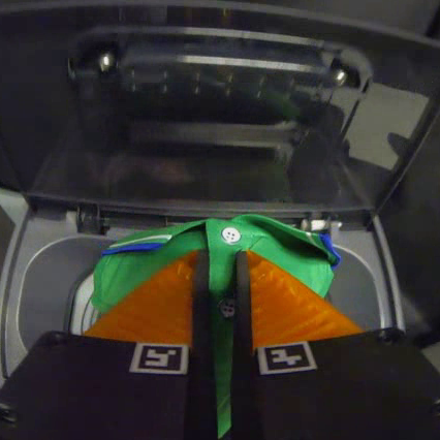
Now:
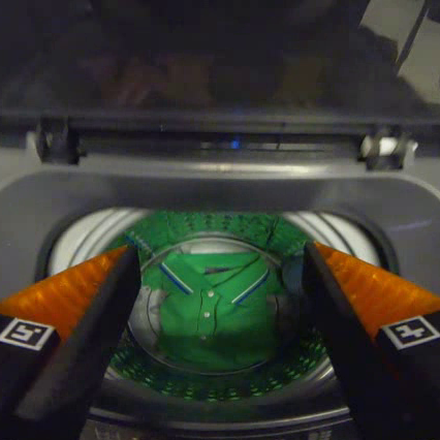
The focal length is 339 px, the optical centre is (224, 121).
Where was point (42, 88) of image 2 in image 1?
[83, 183]
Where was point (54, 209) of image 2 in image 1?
[80, 263]
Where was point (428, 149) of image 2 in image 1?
[351, 225]
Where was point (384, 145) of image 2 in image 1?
[316, 224]
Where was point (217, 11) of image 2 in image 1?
[205, 148]
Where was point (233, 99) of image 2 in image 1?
[213, 197]
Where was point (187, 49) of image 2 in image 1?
[185, 168]
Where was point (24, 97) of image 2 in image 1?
[67, 188]
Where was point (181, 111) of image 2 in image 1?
[177, 202]
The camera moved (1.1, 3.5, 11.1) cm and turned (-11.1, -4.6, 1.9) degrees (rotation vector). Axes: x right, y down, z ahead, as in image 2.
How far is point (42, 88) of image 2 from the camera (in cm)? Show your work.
Match in image 1: (83, 183)
Lens distortion: too large to triangulate
Depth ≈ 19.0 cm
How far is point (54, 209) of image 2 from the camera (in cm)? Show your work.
Match in image 1: (80, 263)
Lens distortion: too large to triangulate
Depth ≈ 22.9 cm
